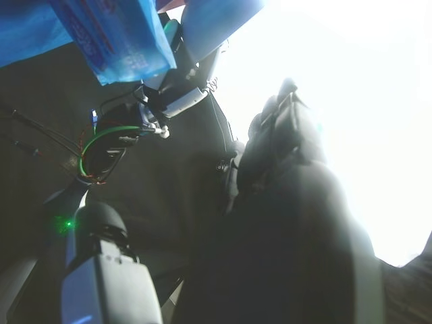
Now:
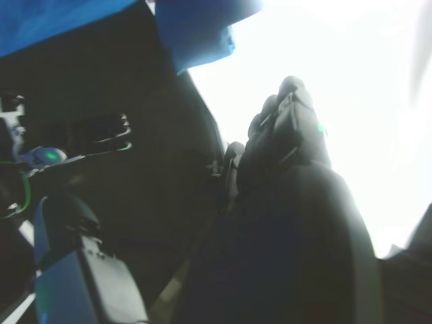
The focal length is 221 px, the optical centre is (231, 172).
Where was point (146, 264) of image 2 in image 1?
[158, 265]
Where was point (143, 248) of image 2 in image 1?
[155, 247]
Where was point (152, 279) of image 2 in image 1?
[162, 279]
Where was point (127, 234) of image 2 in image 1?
[141, 233]
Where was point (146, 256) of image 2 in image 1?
[158, 256]
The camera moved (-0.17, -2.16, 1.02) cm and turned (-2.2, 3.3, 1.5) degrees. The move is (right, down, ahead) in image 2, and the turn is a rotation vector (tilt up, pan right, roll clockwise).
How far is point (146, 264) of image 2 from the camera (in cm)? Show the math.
In image 1: (158, 265)
Lens distortion: small
With the camera's turn undone = (158, 265) rotated by (2.2, -3.3, -1.5) degrees = (147, 259)
Disparity in y = 259 − 264 = -5 px, too small to triangulate
Estimated depth ≈ 96.2 cm
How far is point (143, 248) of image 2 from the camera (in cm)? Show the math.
In image 1: (155, 247)
Lens distortion: small
With the camera's turn undone = (155, 247) rotated by (2.2, -3.3, -1.5) degrees = (143, 241)
Disparity in y = 241 − 248 = -7 px, too small to triangulate
Estimated depth ≈ 93.4 cm
